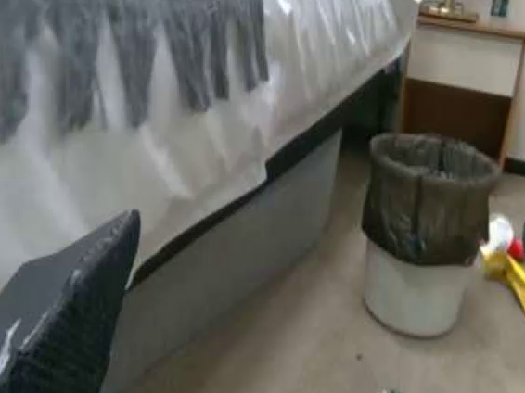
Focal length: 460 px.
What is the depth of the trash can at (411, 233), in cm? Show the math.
Physical size: about 21.5 cm
Edge pixels: (363, 229), (481, 241)
Size in pixels = sqrt((481 - 363)^2 + (241 - 229)^2) = 119 px
Depth = focal length * physical size / size in pixels = 460 * 21.5 / 119 = 83.1 cm
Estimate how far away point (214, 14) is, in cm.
54.8
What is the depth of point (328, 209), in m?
1.240
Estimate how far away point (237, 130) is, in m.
0.621
